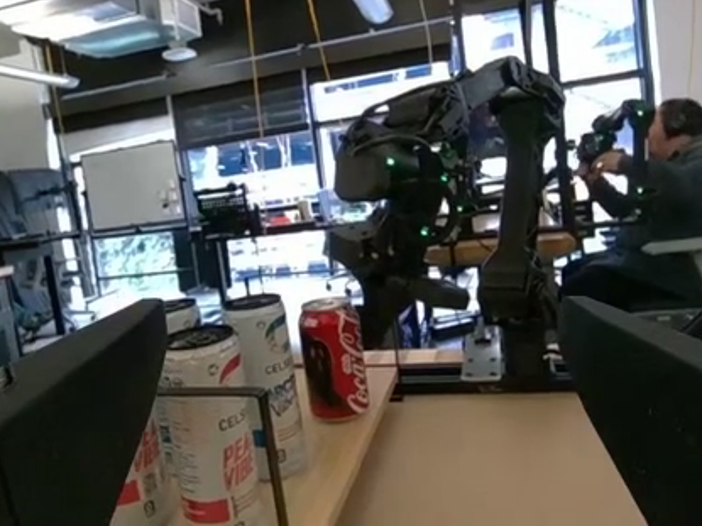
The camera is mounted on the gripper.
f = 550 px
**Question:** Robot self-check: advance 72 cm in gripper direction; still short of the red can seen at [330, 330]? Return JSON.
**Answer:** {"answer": false}

